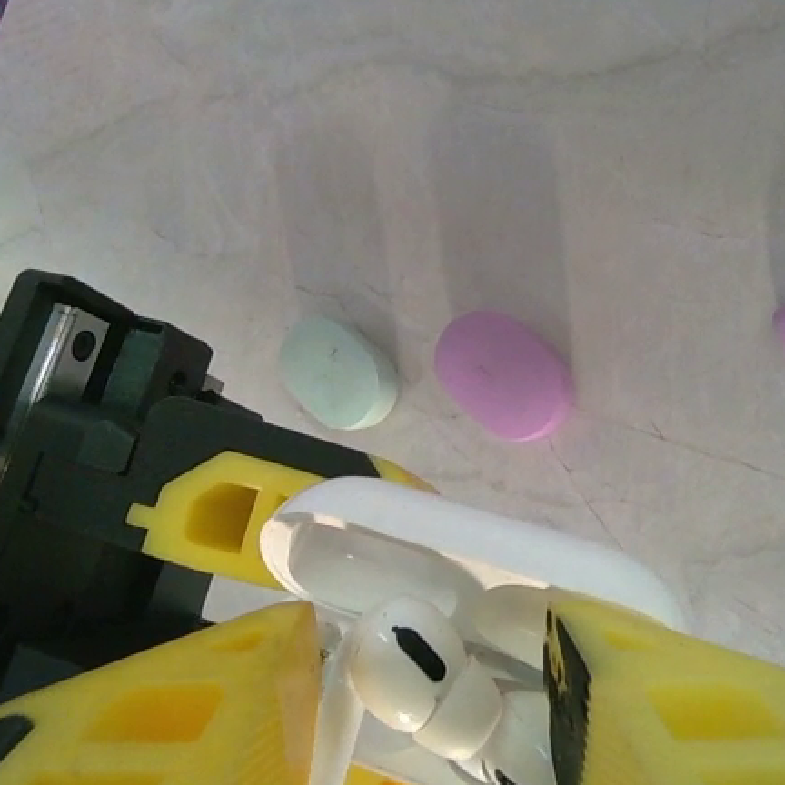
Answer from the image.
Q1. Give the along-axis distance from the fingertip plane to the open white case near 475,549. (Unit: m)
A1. 0.015 m

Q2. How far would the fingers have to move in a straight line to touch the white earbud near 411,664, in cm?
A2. 1.0 cm

